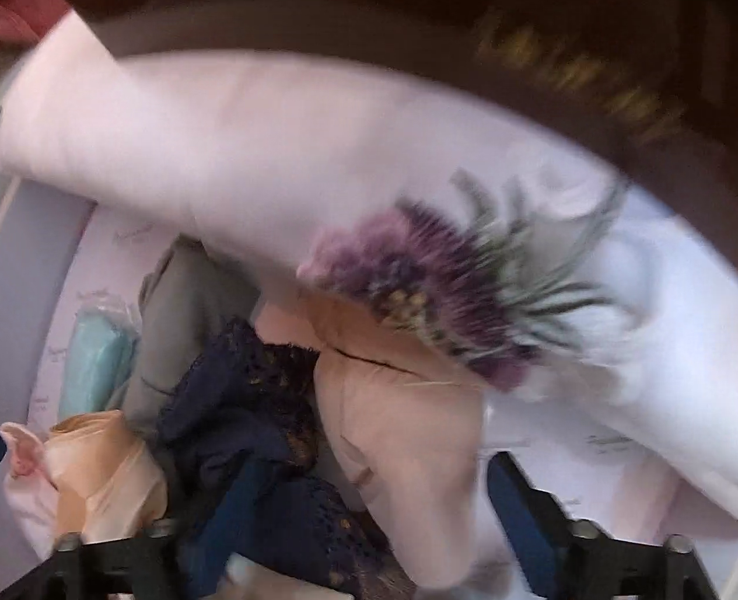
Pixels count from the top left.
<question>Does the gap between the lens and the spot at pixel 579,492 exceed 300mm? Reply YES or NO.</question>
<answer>NO</answer>
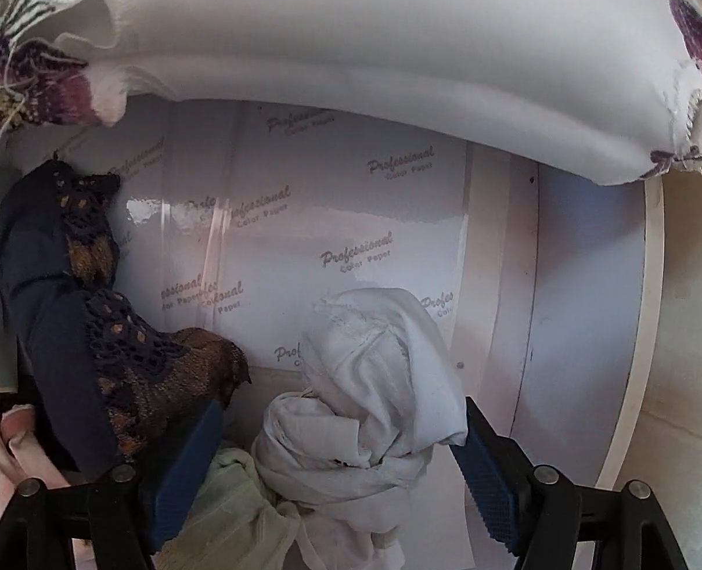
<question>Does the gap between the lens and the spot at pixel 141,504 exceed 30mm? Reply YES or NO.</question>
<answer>YES</answer>
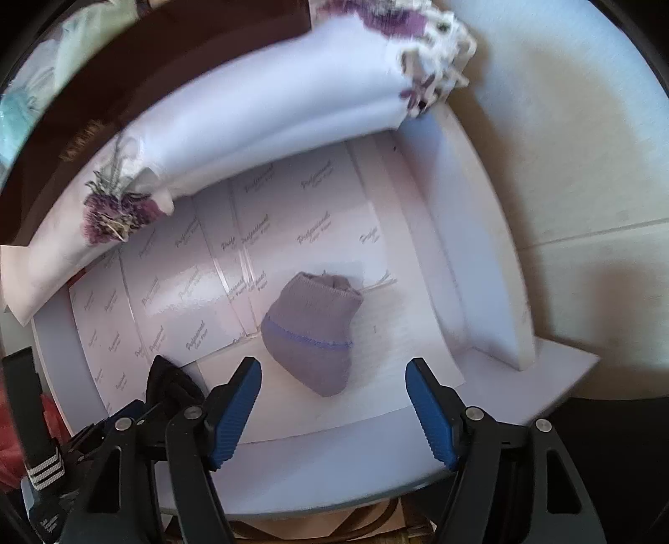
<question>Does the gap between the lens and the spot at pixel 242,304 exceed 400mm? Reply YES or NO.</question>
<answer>NO</answer>
